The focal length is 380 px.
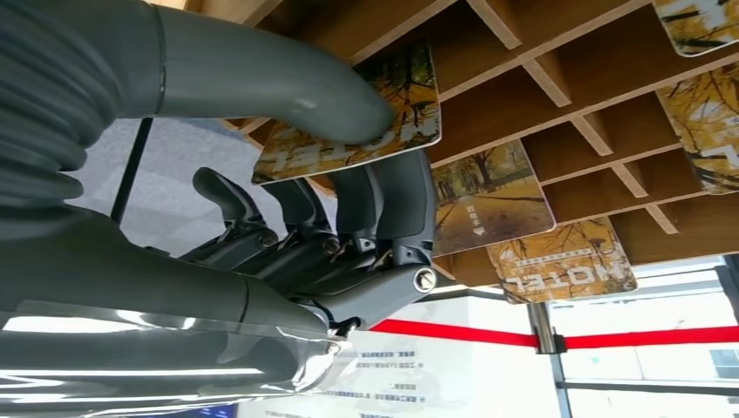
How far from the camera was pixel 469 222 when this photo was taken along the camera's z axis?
18.7 cm
